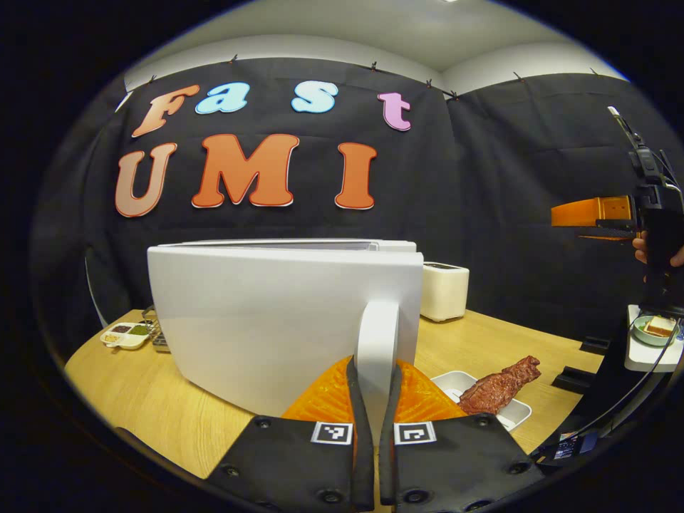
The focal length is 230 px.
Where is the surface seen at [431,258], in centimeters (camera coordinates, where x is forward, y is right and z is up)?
(97.6, 40.4, -0.8)

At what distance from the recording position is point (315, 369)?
0.142m

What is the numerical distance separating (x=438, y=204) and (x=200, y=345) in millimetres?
1055

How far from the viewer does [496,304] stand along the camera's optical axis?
0.805m

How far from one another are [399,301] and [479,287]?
3.131 feet

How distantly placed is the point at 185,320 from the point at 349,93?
1.076 meters

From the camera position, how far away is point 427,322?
0.573 metres

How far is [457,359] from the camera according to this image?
34.7cm

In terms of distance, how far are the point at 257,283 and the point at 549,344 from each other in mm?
557

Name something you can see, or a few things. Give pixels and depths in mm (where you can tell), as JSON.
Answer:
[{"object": "food", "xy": [501, 385], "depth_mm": 184}, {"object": "small white tray", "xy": [517, 413]}]

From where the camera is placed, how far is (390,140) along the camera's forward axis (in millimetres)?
866

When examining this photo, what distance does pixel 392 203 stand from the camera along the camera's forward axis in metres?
0.906

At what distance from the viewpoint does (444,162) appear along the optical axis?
95.9cm

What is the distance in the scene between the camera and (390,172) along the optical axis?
2.912 feet

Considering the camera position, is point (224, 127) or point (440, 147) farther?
point (440, 147)

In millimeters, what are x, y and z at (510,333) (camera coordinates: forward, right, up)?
(406, 397, -212)

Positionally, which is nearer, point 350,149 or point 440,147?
point 350,149

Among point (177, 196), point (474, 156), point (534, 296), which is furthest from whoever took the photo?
point (474, 156)
